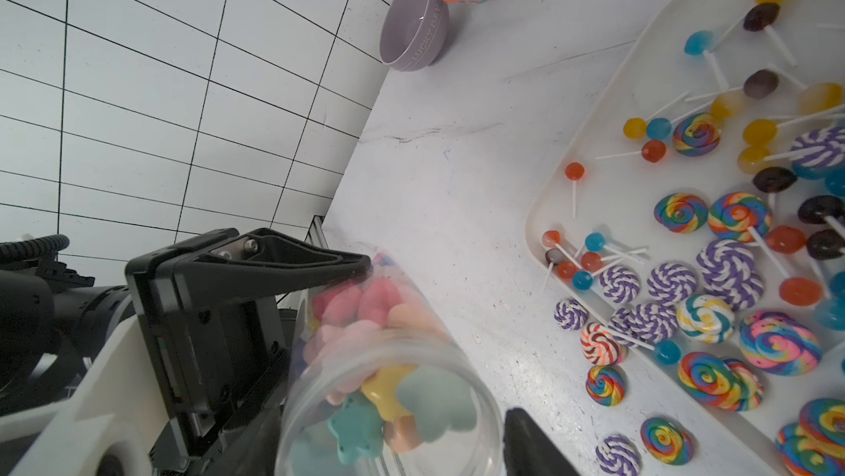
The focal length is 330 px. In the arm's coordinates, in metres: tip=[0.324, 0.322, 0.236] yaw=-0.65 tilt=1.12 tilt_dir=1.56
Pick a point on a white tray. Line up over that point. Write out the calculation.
White tray: at (536, 229)
Where the gripper would land: (647, 394)
Error right in the picture ≈ -0.057 m
Error up in the picture ≈ 0.128 m
Picture right, in the arm's axes = (cos(yaw), sin(yaw)) = (cos(-0.65), sin(-0.65)) = (0.796, -0.605)
Picture up, in the arm's axes = (-sin(yaw), cos(yaw)) = (0.605, 0.796)
Move = error right × picture right + error up × picture up = -0.057 × (0.796, -0.605) + 0.128 × (0.605, 0.796) = (0.032, 0.136) m
Goal = tip + move = (0.324, 0.322) + (0.032, 0.136) = (0.356, 0.458) m
Length of the move = √(0.032² + 0.136²) = 0.140 m
Lined up before moving (within 0.02 m)? 0.140 ≥ 0.02, so no
